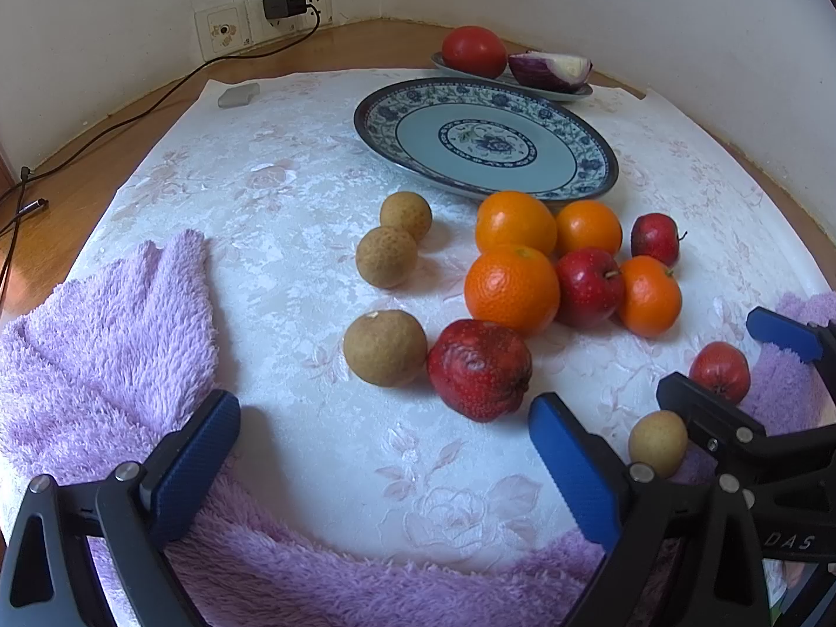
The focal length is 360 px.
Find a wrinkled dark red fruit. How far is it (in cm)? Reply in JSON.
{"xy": [477, 363], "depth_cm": 9.7}
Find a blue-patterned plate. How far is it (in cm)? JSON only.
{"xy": [473, 138], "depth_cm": 21.8}
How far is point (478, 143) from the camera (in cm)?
21.5
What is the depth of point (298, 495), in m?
0.097
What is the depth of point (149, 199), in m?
0.195
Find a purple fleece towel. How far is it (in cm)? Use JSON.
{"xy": [115, 361], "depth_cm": 11.2}
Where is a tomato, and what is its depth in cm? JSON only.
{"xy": [477, 51], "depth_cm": 27.2}
